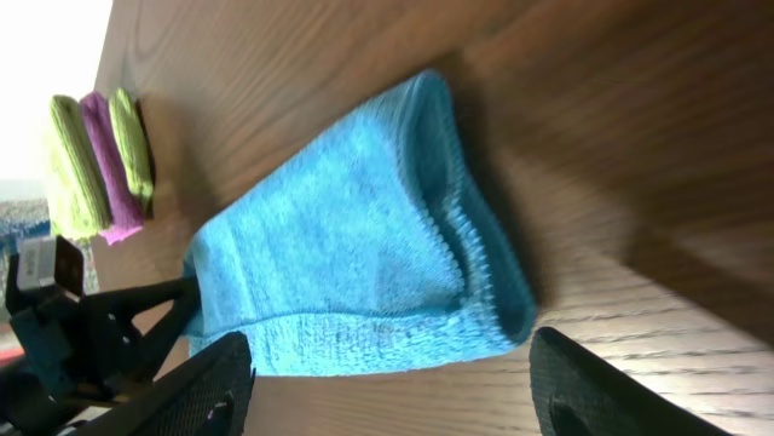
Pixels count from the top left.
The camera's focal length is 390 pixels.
1. What's the distance to the cloth at pixel (353, 264) from the camera position?
A) 35.7 centimetres
B) 24.9 centimetres
C) 17.3 centimetres
C) 17.3 centimetres
2. Relative to the hand, does the cloth at pixel (353, 264) fall on the left or right?
A) right
B) left
B) left
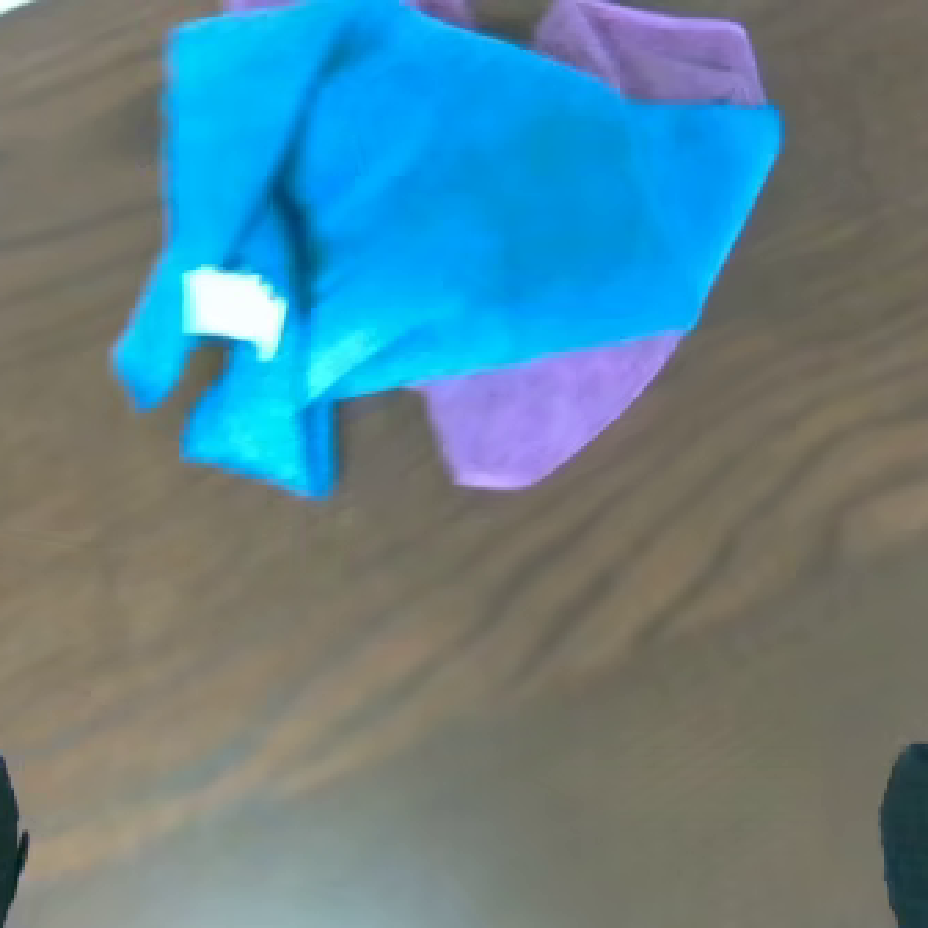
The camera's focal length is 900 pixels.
3. What's the distance to the cloth at pixel (483, 210) from the camera position?
A) 49.2 centimetres
B) 29.3 centimetres
C) 139.2 centimetres
D) 82.8 centimetres
B) 29.3 centimetres
4. Relative to the hand, does the cloth at pixel (483, 210) fall on the left or right?
A) right
B) left
A) right
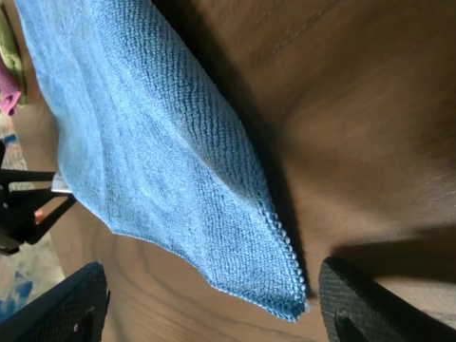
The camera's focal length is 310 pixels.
5. What's the distance to the cloth at pixel (161, 167) from the camera position?
A) 14.6 centimetres
B) 8.7 centimetres
A) 14.6 centimetres
6. Relative to the hand, does the cloth at pixel (161, 167) fall on the left or right?
A) left
B) right
A) left
